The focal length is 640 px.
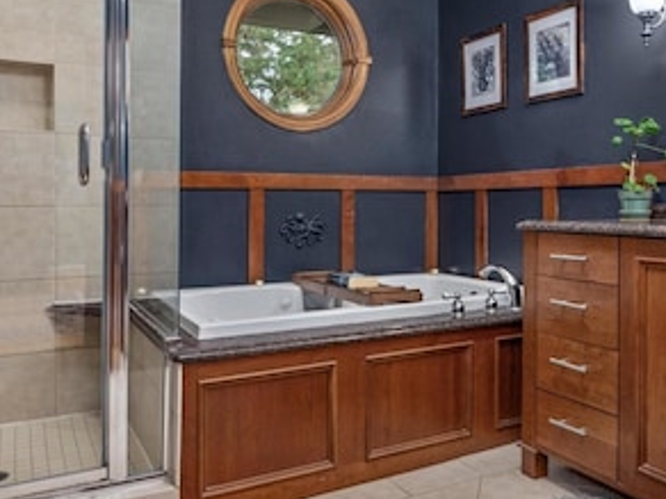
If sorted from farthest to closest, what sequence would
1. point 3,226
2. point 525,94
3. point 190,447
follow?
point 525,94, point 3,226, point 190,447

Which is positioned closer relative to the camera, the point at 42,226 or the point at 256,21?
the point at 42,226

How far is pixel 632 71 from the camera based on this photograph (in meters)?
2.62

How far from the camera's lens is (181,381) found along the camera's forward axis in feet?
6.73

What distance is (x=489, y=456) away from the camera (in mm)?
2572

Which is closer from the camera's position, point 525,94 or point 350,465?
point 350,465

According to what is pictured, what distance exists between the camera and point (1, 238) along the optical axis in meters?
2.54

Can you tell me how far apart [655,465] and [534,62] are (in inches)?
79.7

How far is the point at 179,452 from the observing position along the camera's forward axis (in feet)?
6.75

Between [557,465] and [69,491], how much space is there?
1744 millimetres

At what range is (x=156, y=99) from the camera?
2.23m

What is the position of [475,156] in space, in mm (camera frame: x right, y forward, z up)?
(814, 3558, 530)

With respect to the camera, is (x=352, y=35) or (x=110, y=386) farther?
(x=352, y=35)

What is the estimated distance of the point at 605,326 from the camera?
2.01 metres

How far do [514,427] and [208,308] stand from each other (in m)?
1.52

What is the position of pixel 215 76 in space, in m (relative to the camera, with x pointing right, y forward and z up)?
(-0.60, 3.31, 0.90)

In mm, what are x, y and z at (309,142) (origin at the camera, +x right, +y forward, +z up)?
(-123, 3528, 594)

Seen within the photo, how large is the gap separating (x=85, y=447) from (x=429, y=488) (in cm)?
120

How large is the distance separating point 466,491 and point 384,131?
213cm

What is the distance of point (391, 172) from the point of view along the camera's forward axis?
3.75 m

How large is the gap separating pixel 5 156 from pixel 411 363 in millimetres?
1771

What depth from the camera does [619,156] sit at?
2671mm

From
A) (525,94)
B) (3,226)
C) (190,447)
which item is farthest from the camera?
(525,94)
